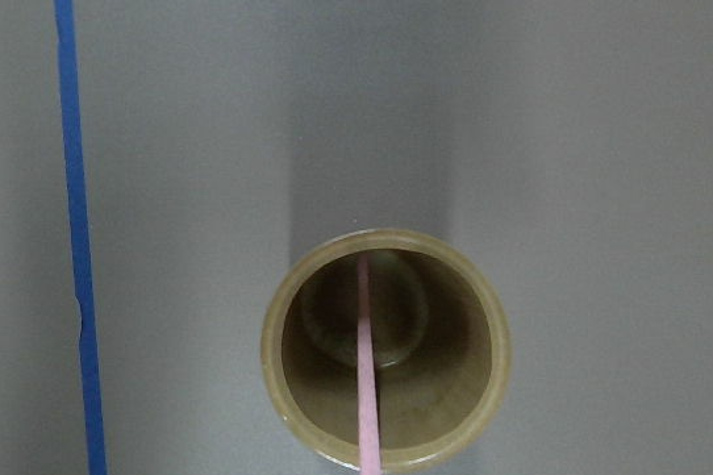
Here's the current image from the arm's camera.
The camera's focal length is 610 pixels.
A grasp on the tan cup requires a jaw opening of about 8.3 cm.
From the lens, the tan cup is about 20.4 cm away.
